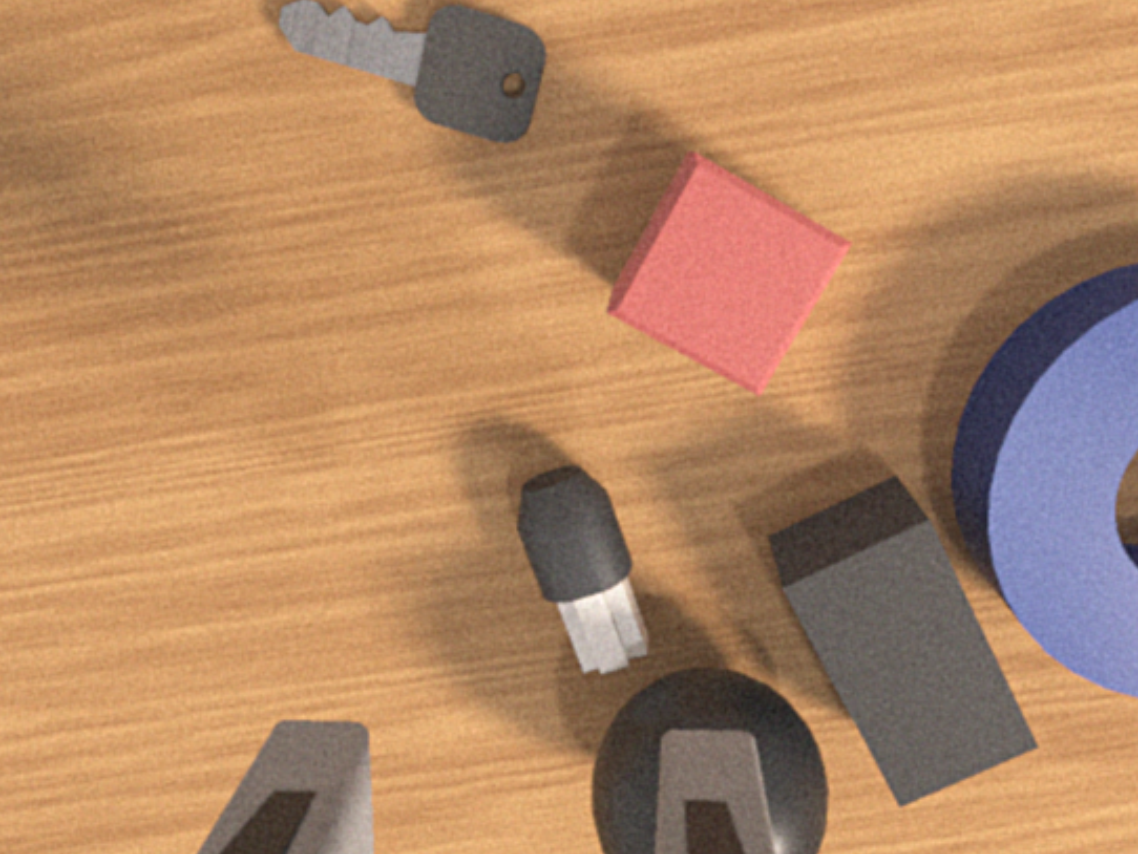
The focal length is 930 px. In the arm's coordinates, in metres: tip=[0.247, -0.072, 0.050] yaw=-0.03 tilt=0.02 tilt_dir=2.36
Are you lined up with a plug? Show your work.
Plug: at (582, 565)
Where the gripper would land: (565, 564)
Offset right in the image ≈ 0.003 m
Offset up in the image ≈ 0.000 m
Image right, in the arm's axes = (cos(yaw), sin(yaw)) = (cos(-0.03), sin(-0.03)) = (1.000, -0.030)
Image up, in the arm's axes = (-sin(yaw), cos(yaw)) = (0.030, 1.000)
Move = offset right × image right + offset up × image up = 0.003 × (1.000, -0.030) + 0.000 × (0.030, 1.000) = (0.003, 0.000) m
New position = tip + move = (0.247, -0.072) + (0.003, 0.000) = (0.250, -0.072) m
Distance to move = √(0.003² + 0.000²) = 0.003 m
Lined up (within 0.02 m)? 0.003 < 0.02, so yes
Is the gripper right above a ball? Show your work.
Ball: at (706, 708)
Where the gripper would land: (565, 564)
Offset right in the image ≈ 0.024 m
Offset up in the image ≈ -0.018 m
Image right, in the arm's axes = (cos(yaw), sin(yaw)) = (cos(-0.03), sin(-0.03)) = (1.000, -0.030)
Image up, in the arm's axes = (-sin(yaw), cos(yaw)) = (0.030, 1.000)
Move = offset right × image right + offset up × image up = 0.024 × (1.000, -0.030) + (-0.018) × (0.030, 1.000) = (0.023, -0.019) m
New position = tip + move = (0.247, -0.072) + (0.023, -0.019) = (0.270, -0.091) m
Distance to move = √(0.023² + (-0.019)²) = 0.030 m
Lined up (within 0.02 m)? 0.030 ≥ 0.02, so no
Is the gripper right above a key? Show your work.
Key: at (435, 61)
Where the gripper would land: (565, 564)
Offset right in the image ≈ -0.022 m
Offset up in the image ≈ 0.078 m
Image right, in the arm's axes = (cos(yaw), sin(yaw)) = (cos(-0.03), sin(-0.03)) = (1.000, -0.030)
Image up, in the arm's axes = (-sin(yaw), cos(yaw)) = (0.030, 1.000)
Move = offset right × image right + offset up × image up = -0.022 × (1.000, -0.030) + 0.078 × (0.030, 1.000) = (-0.020, 0.079) m
New position = tip + move = (0.247, -0.072) + (-0.020, 0.079) = (0.227, 0.007) m
Distance to move = √((-0.020)² + 0.079²) = 0.081 m
Lined up (within 0.02 m)? 0.081 ≥ 0.02, so no
